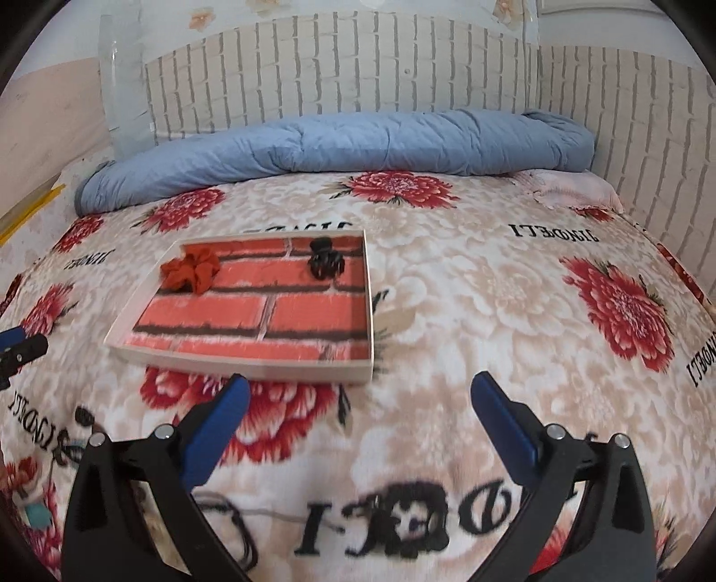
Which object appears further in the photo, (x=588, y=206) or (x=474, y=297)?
(x=588, y=206)

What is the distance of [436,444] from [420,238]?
12.32 inches

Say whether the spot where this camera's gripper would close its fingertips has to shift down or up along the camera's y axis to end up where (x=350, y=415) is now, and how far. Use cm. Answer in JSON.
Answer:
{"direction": "down", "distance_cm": 7.2}

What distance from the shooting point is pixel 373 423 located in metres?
0.222

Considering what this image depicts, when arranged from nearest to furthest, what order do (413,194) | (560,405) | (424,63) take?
1. (560,405)
2. (413,194)
3. (424,63)

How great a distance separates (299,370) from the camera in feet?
0.767

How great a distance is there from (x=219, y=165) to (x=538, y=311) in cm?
84.4

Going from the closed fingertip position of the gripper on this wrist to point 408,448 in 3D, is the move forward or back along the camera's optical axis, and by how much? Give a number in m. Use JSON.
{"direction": "forward", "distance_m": 0.073}

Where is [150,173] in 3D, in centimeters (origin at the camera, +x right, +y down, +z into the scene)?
(-69.1, -39.9, 65.4)

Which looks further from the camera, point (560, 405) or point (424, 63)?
point (424, 63)

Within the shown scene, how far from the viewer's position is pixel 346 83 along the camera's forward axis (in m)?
0.881

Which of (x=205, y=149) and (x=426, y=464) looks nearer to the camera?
(x=426, y=464)

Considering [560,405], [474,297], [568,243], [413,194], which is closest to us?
[560,405]

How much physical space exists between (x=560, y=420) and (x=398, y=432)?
16.5 cm

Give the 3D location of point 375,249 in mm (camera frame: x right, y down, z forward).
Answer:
(26, -68, 422)

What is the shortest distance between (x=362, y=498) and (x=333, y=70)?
4.111 feet

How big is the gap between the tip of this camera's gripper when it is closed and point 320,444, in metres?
0.124

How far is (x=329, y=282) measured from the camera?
1.189 feet

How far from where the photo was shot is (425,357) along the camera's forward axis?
10.63 inches

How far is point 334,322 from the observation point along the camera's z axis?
1.016 feet

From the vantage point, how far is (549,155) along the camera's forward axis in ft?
2.022

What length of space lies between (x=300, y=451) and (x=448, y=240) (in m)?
0.374

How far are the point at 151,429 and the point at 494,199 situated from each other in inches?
30.39

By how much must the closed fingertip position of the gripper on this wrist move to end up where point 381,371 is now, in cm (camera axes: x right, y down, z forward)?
(2.1, 4.0, 13.3)

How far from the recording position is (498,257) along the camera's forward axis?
398mm

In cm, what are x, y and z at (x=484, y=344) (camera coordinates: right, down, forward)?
(13.7, 5.5, 27.6)

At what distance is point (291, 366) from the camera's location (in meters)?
0.230
